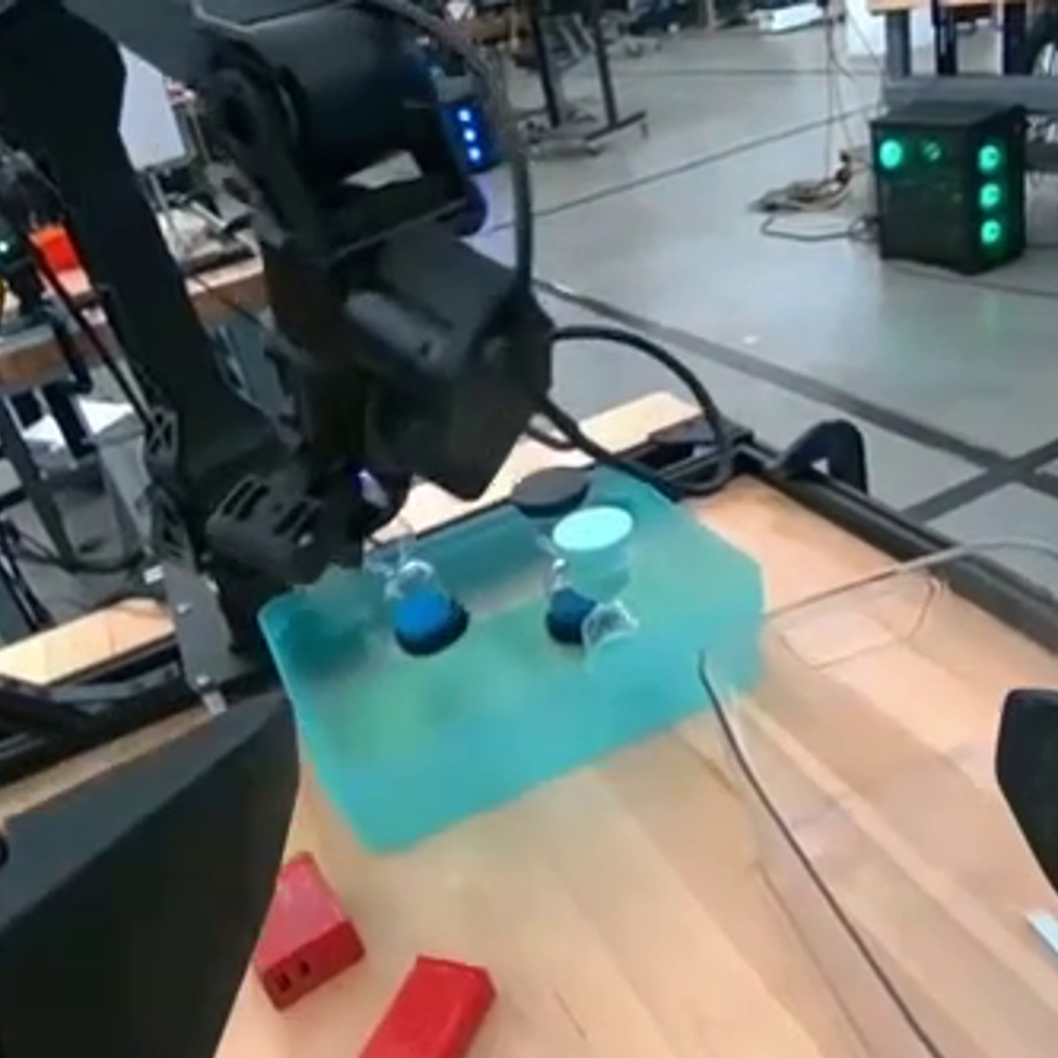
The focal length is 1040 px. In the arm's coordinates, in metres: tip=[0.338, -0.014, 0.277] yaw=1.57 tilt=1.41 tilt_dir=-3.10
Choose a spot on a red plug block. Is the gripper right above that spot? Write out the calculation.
Red plug block: pixel (309, 948)
Where the gripper would land: below the image
Gap right in the image ≈ -0.186 m
Gap up in the image ≈ 0.222 m
Image right, in the arm's axes = (cos(yaw), sin(yaw)) = (cos(1.57), sin(1.57)) = (0.001, 1.000)
Image up, in the arm's axes = (-sin(yaw), cos(yaw)) = (-1.000, 0.001)
Move = gap right × image right + gap up × image up = -0.186 × (0.001, 1.000) + 0.222 × (-1.000, 0.001) = (-0.222, -0.186) m
Target = tip + move = (0.338, -0.014) + (-0.222, -0.186) = (0.116, -0.200) m
Distance to move = √((-0.222)² + (-0.186)²) = 0.290 m
Lined up (within 0.02 m)? 0.290 ≥ 0.02, so no
